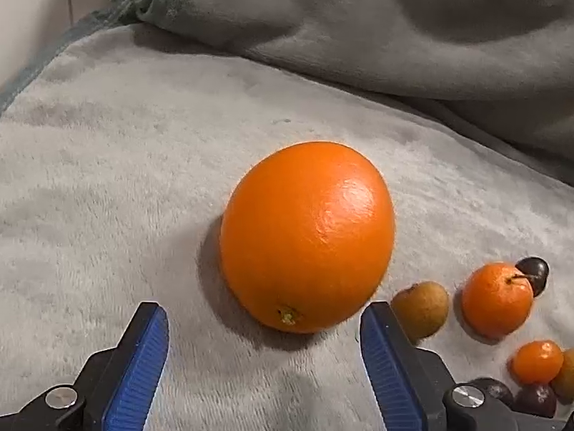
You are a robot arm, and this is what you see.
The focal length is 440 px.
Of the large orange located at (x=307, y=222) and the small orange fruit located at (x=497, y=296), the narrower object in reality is the small orange fruit.
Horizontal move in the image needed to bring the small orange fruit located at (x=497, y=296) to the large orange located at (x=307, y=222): left.
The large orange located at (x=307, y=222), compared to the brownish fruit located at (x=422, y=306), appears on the left side in the image.
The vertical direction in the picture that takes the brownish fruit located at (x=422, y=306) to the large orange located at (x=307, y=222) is up.
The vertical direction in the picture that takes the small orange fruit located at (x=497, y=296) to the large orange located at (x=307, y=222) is up.
